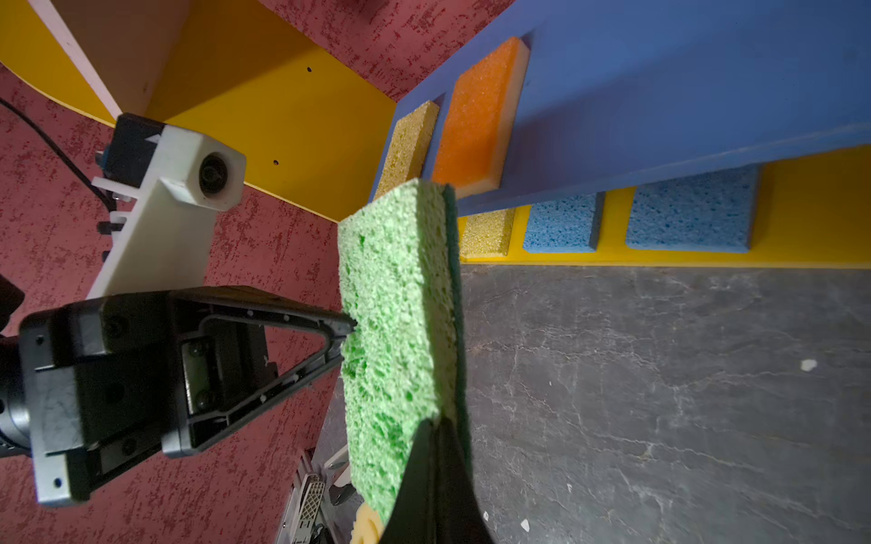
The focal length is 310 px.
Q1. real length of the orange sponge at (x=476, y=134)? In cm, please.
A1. I'd guess 11.7 cm.

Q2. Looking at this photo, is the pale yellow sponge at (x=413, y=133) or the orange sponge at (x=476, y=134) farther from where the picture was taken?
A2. The pale yellow sponge, I'd say.

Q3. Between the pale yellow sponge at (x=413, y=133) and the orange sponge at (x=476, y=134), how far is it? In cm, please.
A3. That's roughly 13.5 cm.

